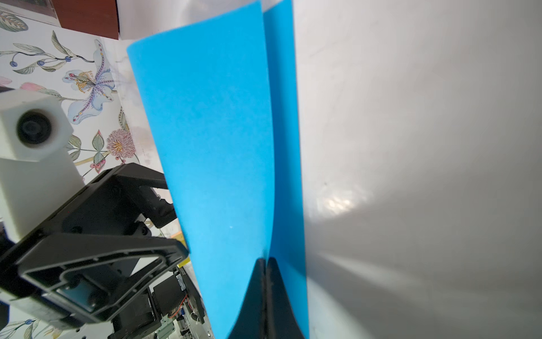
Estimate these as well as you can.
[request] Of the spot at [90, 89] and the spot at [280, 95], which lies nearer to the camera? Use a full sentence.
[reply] Depth-wise, of the spot at [90, 89] and the spot at [280, 95], the nearer is the spot at [280, 95].
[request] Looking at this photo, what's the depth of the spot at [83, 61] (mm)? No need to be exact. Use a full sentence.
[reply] The spot at [83, 61] appears at a camera distance of 555 mm.
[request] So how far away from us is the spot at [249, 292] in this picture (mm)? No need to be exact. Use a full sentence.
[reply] The camera depth at the spot at [249, 292] is 70 mm.
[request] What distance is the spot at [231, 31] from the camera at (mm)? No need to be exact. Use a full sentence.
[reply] The camera depth at the spot at [231, 31] is 65 mm.
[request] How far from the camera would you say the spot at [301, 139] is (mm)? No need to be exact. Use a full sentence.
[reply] By my estimate, the spot at [301, 139] is 70 mm from the camera.
